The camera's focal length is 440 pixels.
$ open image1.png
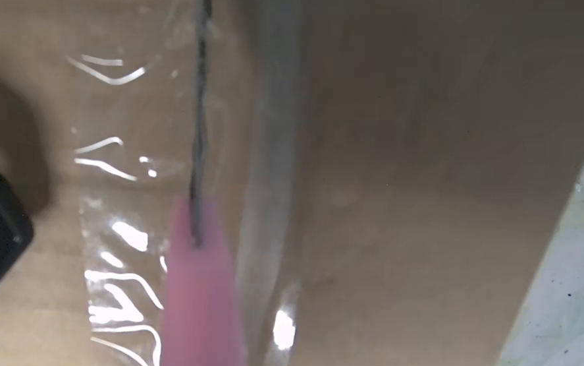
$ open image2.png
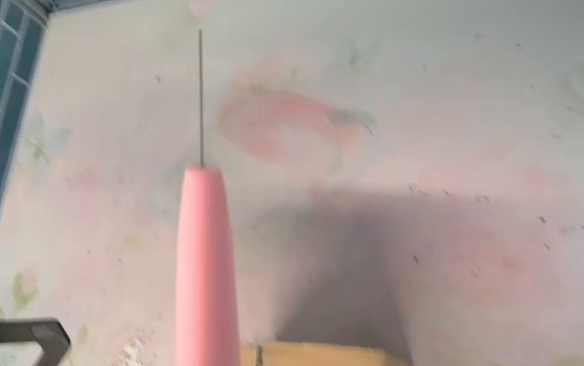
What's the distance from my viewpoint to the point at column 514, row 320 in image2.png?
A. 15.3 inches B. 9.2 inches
A
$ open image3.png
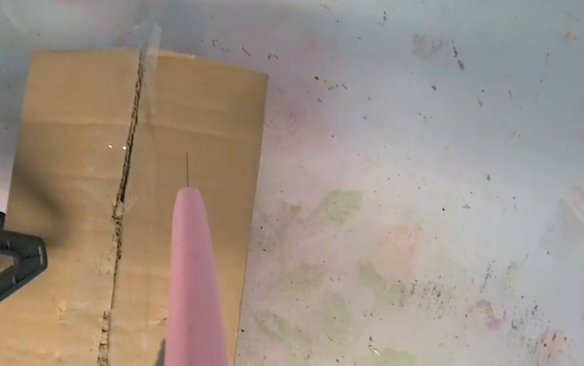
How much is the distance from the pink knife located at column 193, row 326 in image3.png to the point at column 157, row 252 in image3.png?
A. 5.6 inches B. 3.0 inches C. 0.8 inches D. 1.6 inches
A
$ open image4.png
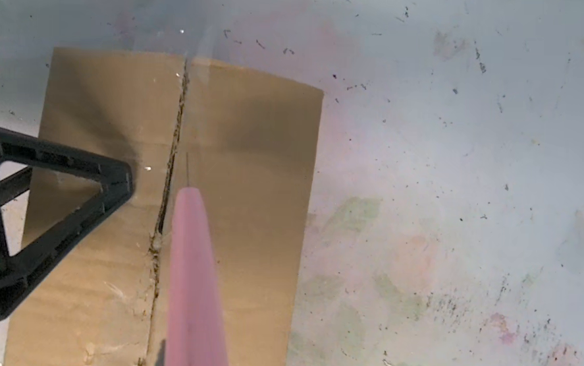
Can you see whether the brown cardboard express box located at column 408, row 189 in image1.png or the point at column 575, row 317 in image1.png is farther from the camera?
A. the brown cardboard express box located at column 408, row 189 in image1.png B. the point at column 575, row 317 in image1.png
B
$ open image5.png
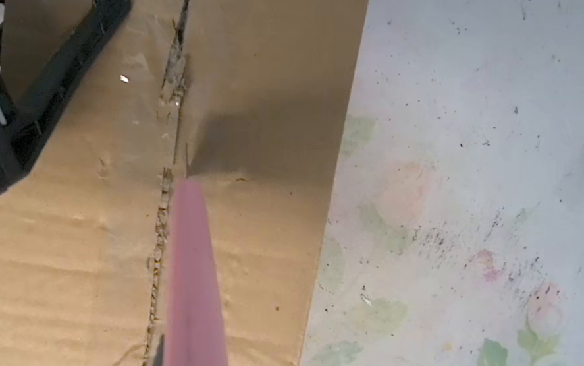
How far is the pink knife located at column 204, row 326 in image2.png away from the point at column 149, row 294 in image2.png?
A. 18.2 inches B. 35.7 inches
A
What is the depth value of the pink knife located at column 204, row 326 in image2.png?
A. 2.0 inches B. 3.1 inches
B
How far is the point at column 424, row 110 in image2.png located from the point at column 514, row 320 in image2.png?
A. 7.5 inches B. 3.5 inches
A
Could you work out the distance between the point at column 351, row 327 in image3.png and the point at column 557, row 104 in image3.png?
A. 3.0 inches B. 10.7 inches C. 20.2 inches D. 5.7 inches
B
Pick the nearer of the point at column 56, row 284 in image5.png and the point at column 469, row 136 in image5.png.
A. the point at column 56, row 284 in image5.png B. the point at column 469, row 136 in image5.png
A
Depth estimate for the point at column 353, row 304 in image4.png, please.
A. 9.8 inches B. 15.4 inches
B
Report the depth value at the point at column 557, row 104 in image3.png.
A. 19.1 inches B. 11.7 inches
A
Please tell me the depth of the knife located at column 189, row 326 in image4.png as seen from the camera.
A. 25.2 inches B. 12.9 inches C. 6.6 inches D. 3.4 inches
D
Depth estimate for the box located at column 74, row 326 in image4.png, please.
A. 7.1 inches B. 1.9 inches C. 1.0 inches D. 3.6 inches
A
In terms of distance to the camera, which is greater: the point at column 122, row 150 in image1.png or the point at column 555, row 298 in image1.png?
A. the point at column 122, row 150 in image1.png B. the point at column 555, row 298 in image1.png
B
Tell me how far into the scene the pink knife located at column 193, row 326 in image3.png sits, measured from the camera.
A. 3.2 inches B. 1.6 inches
A
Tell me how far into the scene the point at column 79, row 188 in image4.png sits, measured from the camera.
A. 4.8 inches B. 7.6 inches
B
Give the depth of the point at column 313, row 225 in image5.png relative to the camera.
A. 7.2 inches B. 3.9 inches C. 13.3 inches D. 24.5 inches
A
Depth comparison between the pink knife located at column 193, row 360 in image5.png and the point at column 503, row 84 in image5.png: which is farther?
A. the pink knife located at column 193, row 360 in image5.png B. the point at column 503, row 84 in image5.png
B
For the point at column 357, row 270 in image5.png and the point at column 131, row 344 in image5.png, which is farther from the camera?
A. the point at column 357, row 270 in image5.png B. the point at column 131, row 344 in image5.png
A
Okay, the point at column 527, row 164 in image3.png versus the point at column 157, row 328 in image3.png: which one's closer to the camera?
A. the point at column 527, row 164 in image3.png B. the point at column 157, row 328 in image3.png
B
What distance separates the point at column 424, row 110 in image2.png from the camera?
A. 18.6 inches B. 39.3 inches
A
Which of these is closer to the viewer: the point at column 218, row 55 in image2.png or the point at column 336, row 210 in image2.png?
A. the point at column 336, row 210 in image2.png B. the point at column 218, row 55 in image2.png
A
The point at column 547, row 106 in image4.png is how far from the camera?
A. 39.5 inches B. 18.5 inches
B
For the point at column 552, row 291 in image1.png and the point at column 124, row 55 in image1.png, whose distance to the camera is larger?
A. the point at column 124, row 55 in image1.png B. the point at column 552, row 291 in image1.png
B
